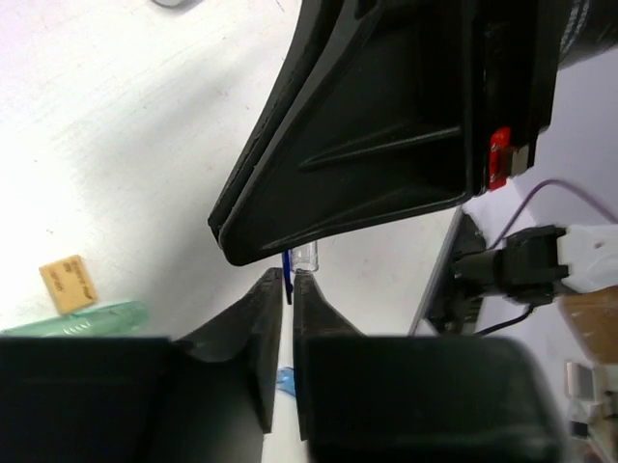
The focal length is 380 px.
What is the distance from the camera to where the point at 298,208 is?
0.117 m

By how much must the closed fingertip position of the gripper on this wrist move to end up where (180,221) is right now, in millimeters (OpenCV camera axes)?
(-91, -28, 150)

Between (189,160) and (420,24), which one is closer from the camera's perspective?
(420,24)

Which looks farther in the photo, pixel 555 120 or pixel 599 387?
pixel 599 387

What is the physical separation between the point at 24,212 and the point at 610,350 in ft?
3.364

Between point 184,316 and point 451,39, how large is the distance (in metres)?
0.257

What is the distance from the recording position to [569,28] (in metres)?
0.114

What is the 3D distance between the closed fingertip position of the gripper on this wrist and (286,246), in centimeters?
3.2

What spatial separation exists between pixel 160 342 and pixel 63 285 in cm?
24.0

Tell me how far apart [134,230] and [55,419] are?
267mm

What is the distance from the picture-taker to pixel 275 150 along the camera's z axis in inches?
4.20

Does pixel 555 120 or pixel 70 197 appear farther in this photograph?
pixel 555 120

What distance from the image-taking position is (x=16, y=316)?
0.738ft

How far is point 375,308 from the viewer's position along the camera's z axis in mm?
424

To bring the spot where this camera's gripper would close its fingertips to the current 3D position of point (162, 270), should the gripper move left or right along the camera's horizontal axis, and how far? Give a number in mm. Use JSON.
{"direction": "left", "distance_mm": 99}

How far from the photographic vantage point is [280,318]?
0.093 meters

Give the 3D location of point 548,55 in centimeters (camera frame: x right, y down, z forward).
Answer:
(6.7, -4.9, 10.1)

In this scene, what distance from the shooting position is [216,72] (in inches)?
13.53

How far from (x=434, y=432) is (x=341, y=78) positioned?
0.091 metres

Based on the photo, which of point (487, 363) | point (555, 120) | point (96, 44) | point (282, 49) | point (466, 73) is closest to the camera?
point (487, 363)

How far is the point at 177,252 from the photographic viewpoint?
0.963ft

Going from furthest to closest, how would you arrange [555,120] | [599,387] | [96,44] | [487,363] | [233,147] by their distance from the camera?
1. [599,387]
2. [555,120]
3. [233,147]
4. [96,44]
5. [487,363]

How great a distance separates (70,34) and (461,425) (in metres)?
0.340

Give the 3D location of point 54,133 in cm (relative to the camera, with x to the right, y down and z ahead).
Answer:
(-16.7, -6.9, 25.4)

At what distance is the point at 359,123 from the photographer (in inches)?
4.42

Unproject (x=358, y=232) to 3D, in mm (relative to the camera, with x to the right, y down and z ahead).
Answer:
(64, -3, 427)

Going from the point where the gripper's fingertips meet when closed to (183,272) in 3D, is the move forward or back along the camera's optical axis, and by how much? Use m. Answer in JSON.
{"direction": "forward", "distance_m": 0.145}
